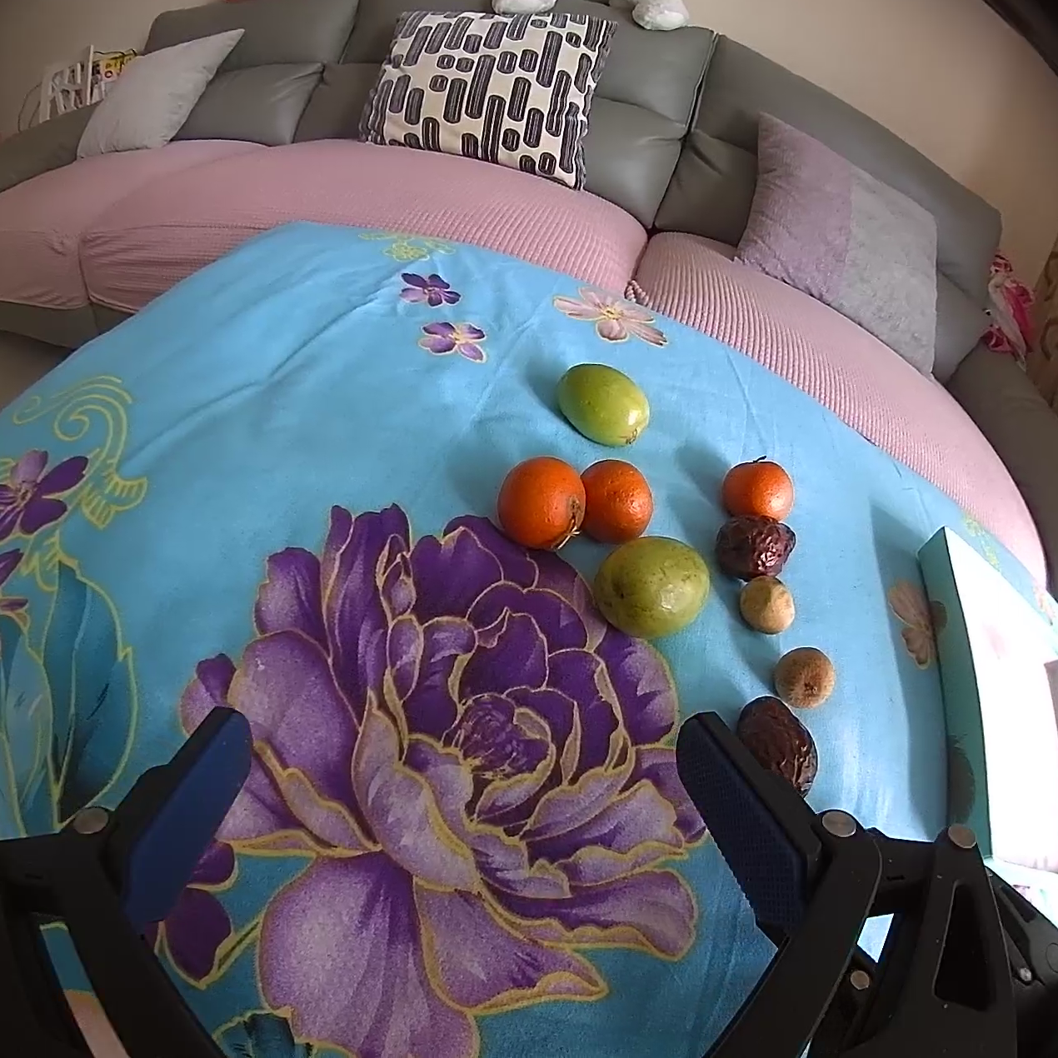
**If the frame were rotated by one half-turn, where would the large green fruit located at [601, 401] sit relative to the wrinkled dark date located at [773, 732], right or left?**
right

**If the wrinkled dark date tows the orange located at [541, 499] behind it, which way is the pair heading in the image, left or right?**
right

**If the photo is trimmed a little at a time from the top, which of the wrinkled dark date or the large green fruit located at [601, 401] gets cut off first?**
the large green fruit

